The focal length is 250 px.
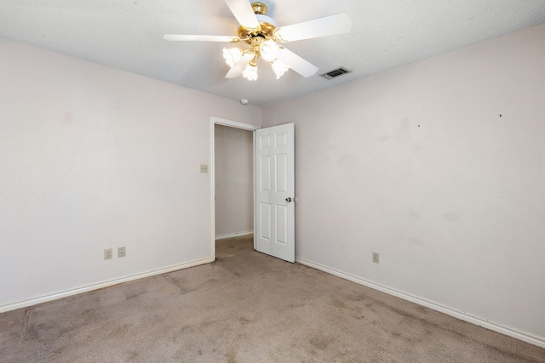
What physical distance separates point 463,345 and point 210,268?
2712 millimetres

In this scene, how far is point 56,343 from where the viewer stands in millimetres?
1815

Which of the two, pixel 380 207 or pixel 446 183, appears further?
pixel 380 207

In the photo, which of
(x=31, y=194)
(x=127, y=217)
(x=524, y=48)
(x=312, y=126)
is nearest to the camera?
(x=524, y=48)

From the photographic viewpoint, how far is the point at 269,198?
400cm

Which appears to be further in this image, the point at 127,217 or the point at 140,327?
the point at 127,217

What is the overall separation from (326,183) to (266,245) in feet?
4.91

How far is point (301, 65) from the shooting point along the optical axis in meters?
1.98

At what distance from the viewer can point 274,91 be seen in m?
3.46

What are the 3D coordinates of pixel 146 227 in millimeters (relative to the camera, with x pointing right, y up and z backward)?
(-1532, -561, -3062)

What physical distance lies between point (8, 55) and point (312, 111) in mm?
3198

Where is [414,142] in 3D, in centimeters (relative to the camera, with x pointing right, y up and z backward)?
(144, 40, -255)

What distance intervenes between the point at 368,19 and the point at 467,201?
69.2 inches

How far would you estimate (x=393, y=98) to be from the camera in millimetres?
2691

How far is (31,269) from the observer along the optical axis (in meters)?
2.35

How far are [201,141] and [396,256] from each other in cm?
282

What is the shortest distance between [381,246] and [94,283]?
3.13m

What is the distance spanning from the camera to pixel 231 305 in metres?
2.39

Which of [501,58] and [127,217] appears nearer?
[501,58]

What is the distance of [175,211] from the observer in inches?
130

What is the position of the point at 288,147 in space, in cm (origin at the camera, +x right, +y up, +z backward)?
(23, 50, -370)

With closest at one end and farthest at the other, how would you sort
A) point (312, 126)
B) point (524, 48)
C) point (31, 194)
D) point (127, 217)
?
point (524, 48), point (31, 194), point (127, 217), point (312, 126)

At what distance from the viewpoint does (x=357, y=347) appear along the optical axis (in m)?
1.82
